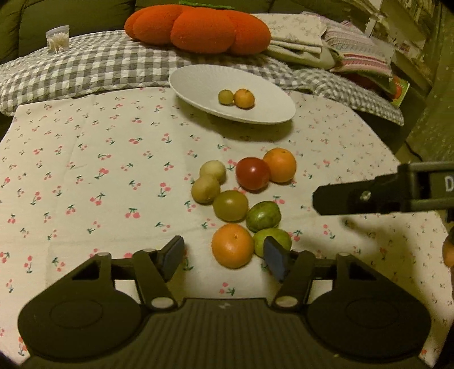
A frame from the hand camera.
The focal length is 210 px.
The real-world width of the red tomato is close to 36mm.
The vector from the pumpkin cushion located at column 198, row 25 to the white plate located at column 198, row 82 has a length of 121mm.
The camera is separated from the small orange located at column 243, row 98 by 321mm.
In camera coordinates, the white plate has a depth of 332mm.
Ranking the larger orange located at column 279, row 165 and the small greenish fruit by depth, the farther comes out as the small greenish fruit.
